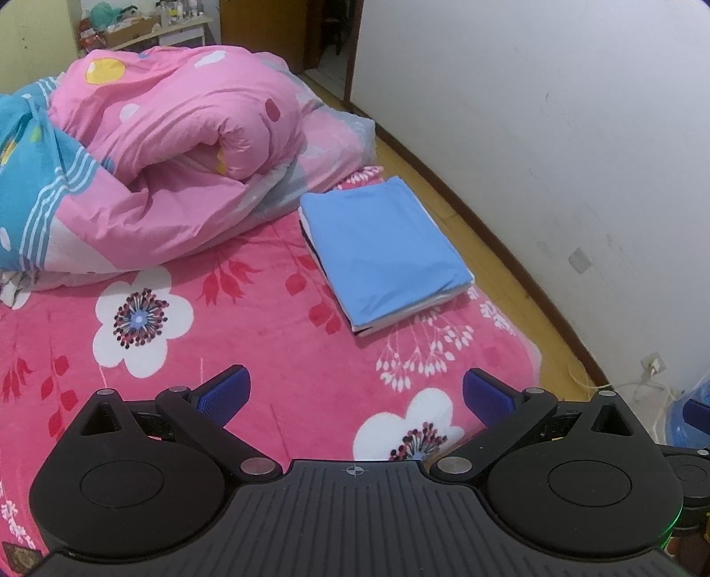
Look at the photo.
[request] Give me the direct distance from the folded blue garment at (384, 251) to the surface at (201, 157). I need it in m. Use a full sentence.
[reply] The actual distance between the folded blue garment at (384, 251) and the surface at (201, 157) is close to 0.404 metres.
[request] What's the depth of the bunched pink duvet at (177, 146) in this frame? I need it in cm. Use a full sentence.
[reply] From the viewpoint of this photo, the bunched pink duvet at (177, 146) is 48.1 centimetres away.
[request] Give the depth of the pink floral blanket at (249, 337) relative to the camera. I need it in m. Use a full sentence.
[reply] Looking through the camera, the pink floral blanket at (249, 337) is about 0.572 metres away.
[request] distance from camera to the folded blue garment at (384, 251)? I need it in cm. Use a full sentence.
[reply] In camera coordinates, the folded blue garment at (384, 251) has a depth of 56.8 centimetres.
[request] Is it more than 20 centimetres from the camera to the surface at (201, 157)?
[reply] yes
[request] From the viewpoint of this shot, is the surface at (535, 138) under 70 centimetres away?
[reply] no
